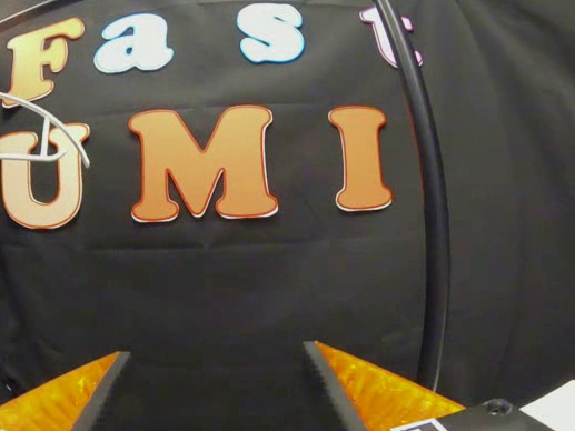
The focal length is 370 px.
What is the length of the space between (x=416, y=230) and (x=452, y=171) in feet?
0.831

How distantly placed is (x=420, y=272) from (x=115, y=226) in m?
0.866

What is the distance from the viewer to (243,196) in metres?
0.900

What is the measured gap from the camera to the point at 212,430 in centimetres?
92.7

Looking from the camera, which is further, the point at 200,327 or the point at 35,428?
the point at 200,327

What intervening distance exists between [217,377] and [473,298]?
2.723 ft

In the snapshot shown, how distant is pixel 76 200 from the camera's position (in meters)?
0.831

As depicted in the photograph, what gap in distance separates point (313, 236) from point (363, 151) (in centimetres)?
29.6

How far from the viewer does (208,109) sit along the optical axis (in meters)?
0.900

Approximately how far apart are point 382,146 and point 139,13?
891 mm

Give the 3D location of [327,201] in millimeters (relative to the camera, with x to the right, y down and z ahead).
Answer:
(108, -41, 940)

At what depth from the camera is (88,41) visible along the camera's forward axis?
2.822 feet

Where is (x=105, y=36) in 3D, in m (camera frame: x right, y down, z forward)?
(-0.540, -0.648, 0.873)

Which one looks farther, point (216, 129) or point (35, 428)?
point (216, 129)

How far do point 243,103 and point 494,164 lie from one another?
86.4 centimetres

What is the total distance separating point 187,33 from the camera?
918mm

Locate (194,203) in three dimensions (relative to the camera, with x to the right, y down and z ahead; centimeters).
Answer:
(-23.6, -3.3, 88.0)

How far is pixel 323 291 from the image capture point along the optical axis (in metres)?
0.938

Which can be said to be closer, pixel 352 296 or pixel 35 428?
pixel 35 428

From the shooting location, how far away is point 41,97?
0.814m

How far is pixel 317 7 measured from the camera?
993 mm
